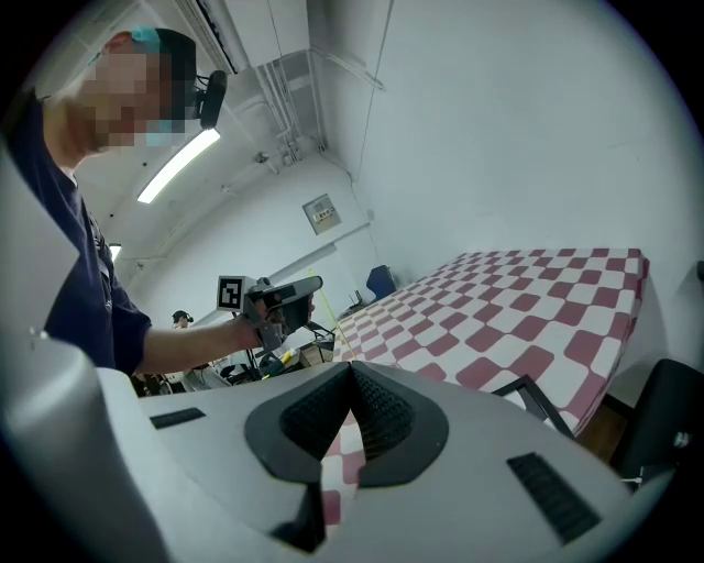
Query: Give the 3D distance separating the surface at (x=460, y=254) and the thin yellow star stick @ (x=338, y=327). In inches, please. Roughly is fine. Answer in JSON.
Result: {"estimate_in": 39}
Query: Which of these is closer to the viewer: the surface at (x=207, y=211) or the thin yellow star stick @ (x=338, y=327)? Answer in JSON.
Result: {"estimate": "thin yellow star stick @ (x=338, y=327)"}
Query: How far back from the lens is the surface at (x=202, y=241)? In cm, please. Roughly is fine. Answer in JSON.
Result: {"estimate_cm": 248}
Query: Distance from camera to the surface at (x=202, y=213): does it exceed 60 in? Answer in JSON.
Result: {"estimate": true}
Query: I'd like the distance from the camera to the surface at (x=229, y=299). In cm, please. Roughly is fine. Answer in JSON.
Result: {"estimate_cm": 26}
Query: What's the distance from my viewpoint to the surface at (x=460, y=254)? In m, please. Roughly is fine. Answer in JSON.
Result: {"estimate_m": 1.09}
